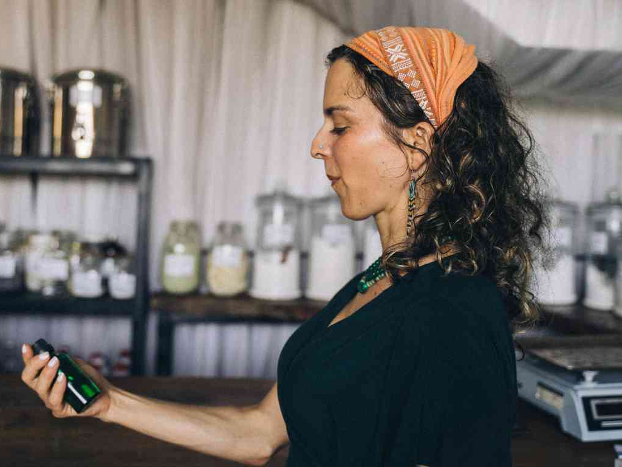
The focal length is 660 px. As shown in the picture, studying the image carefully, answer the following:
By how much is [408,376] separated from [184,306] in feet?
4.72

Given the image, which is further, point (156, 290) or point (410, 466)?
point (156, 290)

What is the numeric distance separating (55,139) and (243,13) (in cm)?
84

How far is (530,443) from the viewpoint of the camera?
4.14ft

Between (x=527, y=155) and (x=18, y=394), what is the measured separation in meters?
1.11

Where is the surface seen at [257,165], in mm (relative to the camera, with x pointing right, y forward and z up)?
(-201, 2497, 258)

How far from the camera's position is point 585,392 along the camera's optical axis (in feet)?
4.15

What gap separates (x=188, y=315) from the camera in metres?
2.22

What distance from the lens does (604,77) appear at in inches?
71.4

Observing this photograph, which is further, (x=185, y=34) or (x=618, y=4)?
(x=185, y=34)

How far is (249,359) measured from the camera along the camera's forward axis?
2.54m

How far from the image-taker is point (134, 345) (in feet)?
7.05

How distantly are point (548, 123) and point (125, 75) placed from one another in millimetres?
1561

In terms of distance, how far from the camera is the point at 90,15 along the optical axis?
2.37 metres

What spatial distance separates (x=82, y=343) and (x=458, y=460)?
2.01m

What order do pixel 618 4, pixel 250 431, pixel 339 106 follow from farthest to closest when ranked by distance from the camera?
pixel 618 4
pixel 250 431
pixel 339 106

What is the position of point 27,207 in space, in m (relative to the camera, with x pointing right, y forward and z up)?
(-1.05, 2.41, 0.10)

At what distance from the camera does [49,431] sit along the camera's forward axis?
3.97 ft

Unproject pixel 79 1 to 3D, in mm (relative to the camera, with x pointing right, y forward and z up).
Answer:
(-841, 2366, 841)

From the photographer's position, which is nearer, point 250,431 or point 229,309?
point 250,431

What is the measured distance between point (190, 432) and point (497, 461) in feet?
1.72

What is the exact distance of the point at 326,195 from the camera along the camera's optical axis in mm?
2470

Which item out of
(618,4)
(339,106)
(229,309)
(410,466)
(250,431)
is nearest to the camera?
(410,466)
